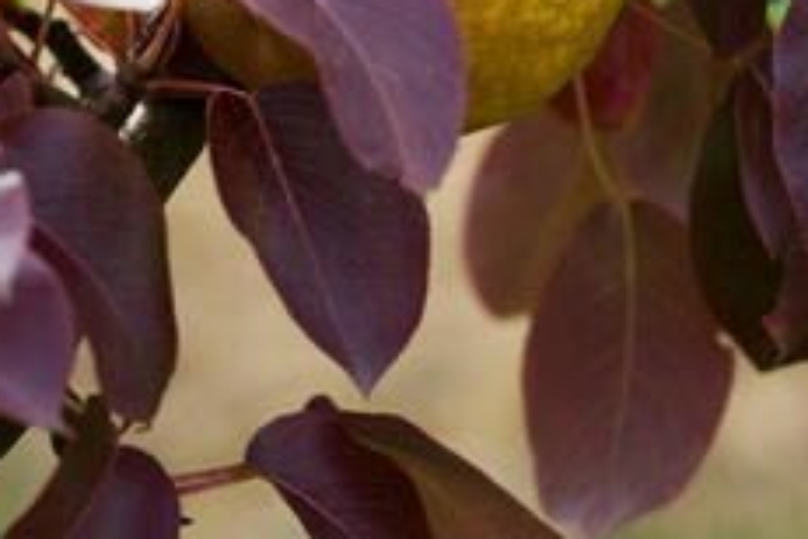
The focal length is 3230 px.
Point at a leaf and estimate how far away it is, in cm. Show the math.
Position in the image: (620, 372)
Edge pixels: (606, 533), (638, 204)
Span in the image = sqrt((638 - 606)**2 + (533 - 204)**2) = 331 px
Physical span ~ 5.9 cm
Depth = focal length * physical span / span in the image = 3230 * 5.9 / 331 = 57.6 cm
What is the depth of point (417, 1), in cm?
40.3
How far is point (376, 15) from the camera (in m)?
0.403
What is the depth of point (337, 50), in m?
0.400
